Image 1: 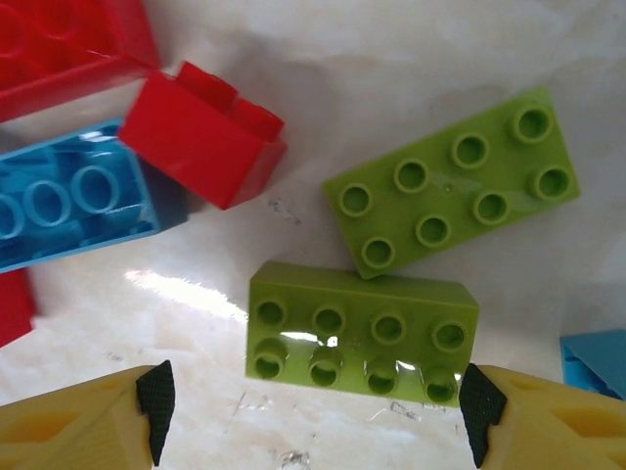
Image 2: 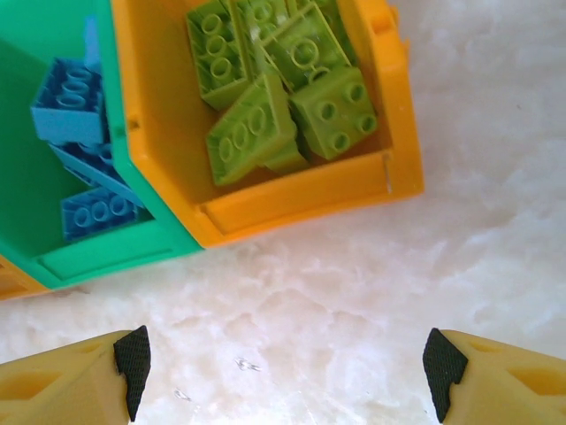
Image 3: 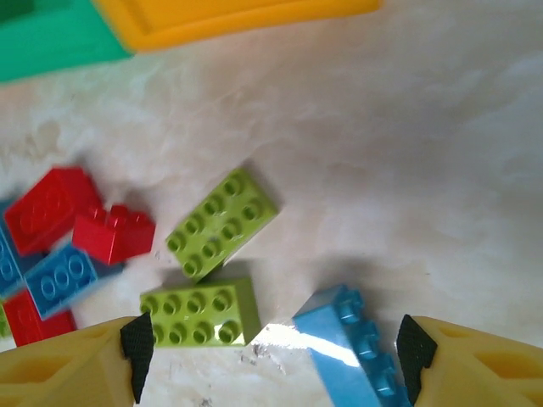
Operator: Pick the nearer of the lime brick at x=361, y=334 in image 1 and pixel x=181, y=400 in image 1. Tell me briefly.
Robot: The lime brick at x=361, y=334 in image 1, it seems.
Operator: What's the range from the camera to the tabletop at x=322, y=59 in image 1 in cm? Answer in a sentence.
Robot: That's 11.1 cm.
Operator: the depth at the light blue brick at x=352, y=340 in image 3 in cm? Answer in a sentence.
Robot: I'd say 13.7 cm.
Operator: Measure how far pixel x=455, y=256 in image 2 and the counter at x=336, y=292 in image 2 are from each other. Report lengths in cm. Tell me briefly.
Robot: Best guess: 6.6 cm.
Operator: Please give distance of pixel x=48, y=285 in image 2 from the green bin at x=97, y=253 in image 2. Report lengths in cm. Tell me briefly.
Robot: ~5.2 cm
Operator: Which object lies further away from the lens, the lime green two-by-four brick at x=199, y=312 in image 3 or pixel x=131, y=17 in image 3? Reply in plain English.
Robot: The lime green two-by-four brick at x=199, y=312 in image 3, by depth.
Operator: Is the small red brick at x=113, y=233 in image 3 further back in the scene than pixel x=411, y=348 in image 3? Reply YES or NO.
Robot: YES.
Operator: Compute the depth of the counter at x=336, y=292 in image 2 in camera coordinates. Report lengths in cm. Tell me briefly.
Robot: Somewhere near 19.9 cm.
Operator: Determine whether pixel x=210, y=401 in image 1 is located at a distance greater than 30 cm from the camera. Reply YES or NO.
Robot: NO.
